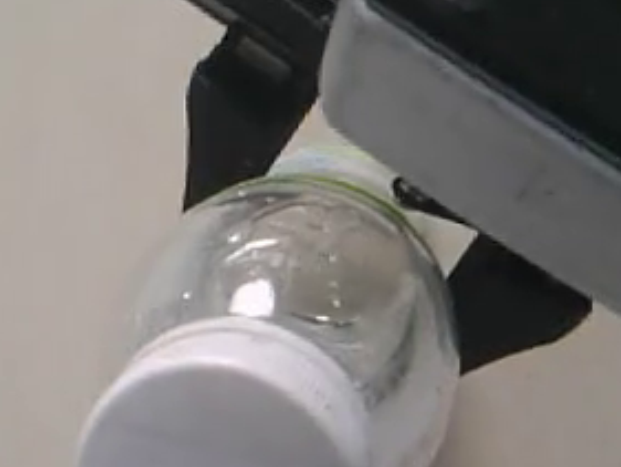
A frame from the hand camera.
Which one is closer up, the spot at (549, 222) or the spot at (396, 244)?
(a) the spot at (549, 222)
(b) the spot at (396, 244)
Answer: (a) the spot at (549, 222)
The spot at (36, 430) vs the spot at (595, 282): is the first one nearer the camera?
(a) No
(b) Yes
Answer: (a) No
Checking: how far is the spot at (604, 222) from my camera right now?
(a) 34 cm
(b) 18 cm
Answer: (b) 18 cm
i need the depth for the spot at (93, 38)
(a) 42 cm
(b) 164 cm
(c) 84 cm
(d) 323 cm
Answer: (a) 42 cm
how far apart the spot at (93, 38) and the spot at (549, 222)
(a) 29 cm
(b) 16 cm
Answer: (a) 29 cm
Give me the depth of the spot at (160, 350).
(a) 26 cm
(b) 15 cm
(c) 45 cm
(d) 78 cm
Answer: (b) 15 cm
